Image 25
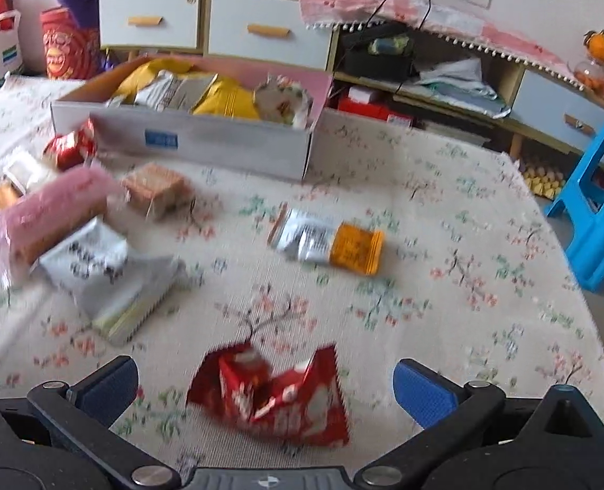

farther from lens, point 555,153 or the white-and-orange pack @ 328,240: Point 555,153.
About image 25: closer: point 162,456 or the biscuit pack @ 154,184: Point 162,456.
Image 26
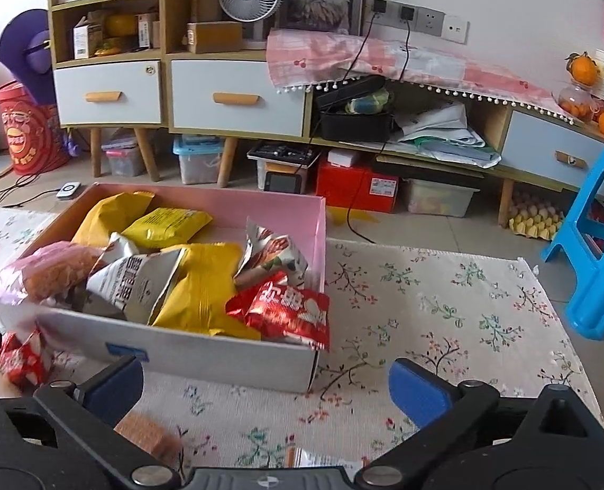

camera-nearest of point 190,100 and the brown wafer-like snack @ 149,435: The brown wafer-like snack @ 149,435.
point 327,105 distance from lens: 955 millimetres.
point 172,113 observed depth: 1004 millimetres.
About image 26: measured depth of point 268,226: 397 millimetres.
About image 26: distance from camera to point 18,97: 1019 millimetres.
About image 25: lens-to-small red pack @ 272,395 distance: 144 millimetres.
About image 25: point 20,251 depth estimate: 192 millimetres.
